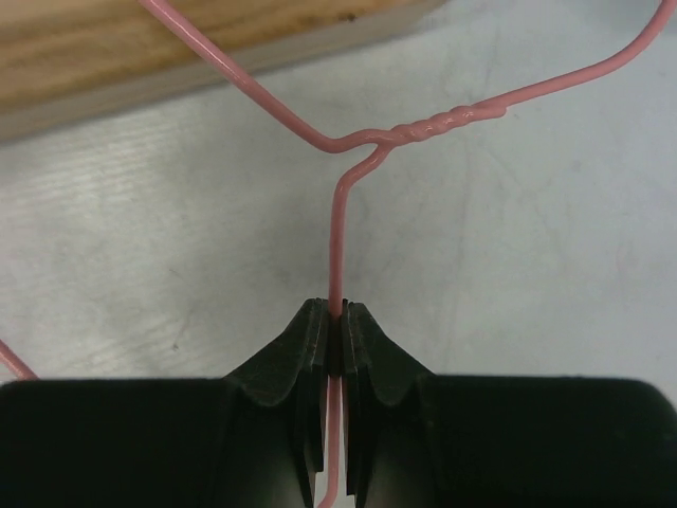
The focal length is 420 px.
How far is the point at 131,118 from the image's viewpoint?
16.2cm

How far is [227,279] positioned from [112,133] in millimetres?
75

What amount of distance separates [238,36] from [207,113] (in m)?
0.054

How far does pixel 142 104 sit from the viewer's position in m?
0.162

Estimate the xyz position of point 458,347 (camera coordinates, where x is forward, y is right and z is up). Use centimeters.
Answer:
(23.5, 6.9, -5.4)

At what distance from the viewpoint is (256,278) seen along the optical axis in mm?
191

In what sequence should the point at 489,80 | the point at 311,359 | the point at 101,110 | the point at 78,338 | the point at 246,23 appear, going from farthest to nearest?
the point at 489,80, the point at 78,338, the point at 101,110, the point at 246,23, the point at 311,359

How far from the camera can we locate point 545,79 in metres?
0.217

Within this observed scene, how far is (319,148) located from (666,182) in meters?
0.228

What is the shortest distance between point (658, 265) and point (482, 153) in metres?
0.161

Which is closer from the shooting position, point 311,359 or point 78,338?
point 311,359

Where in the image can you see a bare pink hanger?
[339,233]

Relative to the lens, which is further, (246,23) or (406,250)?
(406,250)

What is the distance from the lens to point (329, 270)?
0.199 m

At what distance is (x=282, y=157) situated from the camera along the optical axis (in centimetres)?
18.4

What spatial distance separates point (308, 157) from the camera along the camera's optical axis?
7.38 inches

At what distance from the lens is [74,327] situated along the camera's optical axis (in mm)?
171

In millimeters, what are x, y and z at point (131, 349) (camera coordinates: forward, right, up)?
(180, -89, -42)
